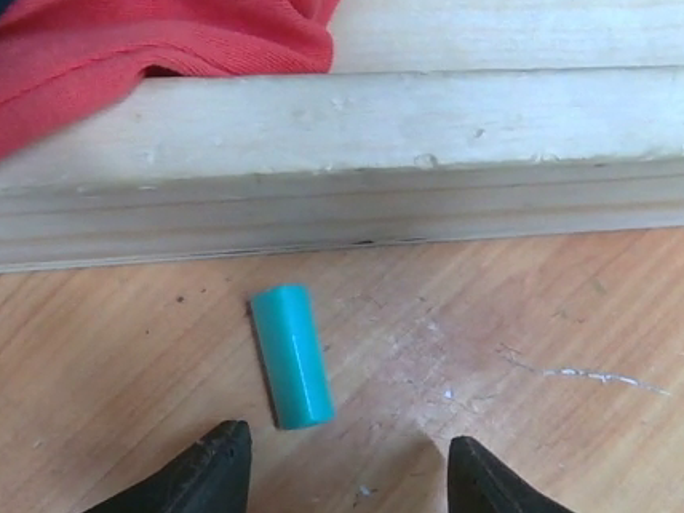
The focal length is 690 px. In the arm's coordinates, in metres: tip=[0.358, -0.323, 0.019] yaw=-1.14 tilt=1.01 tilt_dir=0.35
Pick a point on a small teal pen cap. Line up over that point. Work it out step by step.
Small teal pen cap: at (283, 314)
Where the gripper would land: (343, 446)
Gap right in the image ≈ -0.015 m
Gap up in the image ≈ 0.028 m
Image right, in the arm's axes = (cos(yaw), sin(yaw)) = (cos(-1.14), sin(-1.14)) = (0.418, -0.909)
Image up, in the arm's axes = (-sin(yaw), cos(yaw)) = (0.909, 0.418)
Move = gap right · image right + gap up · image up = -0.015 · (0.418, -0.909) + 0.028 · (0.909, 0.418) = (0.019, 0.025) m
Goal = tip + move = (0.358, -0.323) + (0.019, 0.025) = (0.377, -0.298) m
Length of the move = √(0.019² + 0.025²) = 0.031 m
Already lined up (within 0.02 m)? 0.031 ≥ 0.02, so no
